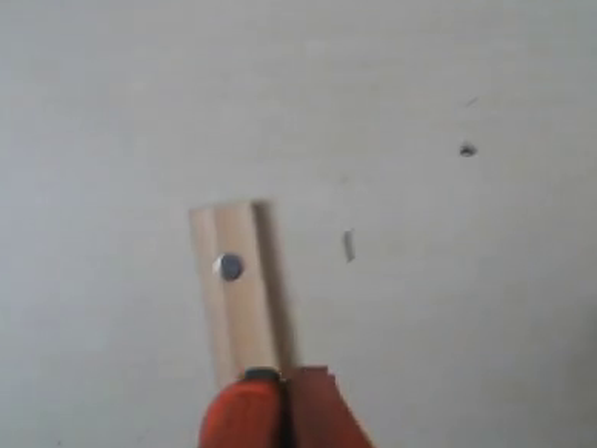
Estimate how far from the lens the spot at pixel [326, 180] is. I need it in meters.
0.206
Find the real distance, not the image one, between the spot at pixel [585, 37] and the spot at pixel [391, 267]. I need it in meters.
0.079
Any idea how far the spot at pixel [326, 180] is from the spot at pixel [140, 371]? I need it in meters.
0.074
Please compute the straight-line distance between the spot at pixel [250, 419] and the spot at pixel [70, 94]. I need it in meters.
0.138
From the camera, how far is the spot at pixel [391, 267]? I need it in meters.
0.206
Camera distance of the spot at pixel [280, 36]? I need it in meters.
0.205
